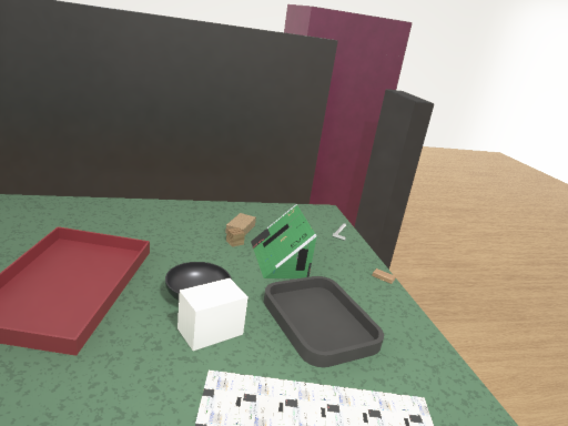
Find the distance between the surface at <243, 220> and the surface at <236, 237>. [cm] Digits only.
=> 8
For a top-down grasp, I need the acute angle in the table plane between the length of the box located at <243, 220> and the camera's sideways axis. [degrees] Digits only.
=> 72
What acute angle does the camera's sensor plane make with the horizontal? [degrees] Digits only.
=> 66
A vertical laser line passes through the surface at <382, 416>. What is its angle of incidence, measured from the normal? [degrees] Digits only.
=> 0
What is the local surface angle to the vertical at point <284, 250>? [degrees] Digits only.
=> 44
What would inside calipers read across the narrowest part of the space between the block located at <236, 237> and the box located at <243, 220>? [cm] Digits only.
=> 1
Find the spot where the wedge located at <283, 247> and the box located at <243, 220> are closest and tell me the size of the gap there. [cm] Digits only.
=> 2
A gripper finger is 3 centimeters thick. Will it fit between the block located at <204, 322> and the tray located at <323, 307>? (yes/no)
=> Yes
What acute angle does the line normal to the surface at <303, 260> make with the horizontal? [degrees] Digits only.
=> 0
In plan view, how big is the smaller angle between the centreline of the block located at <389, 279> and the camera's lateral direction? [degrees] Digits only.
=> 32
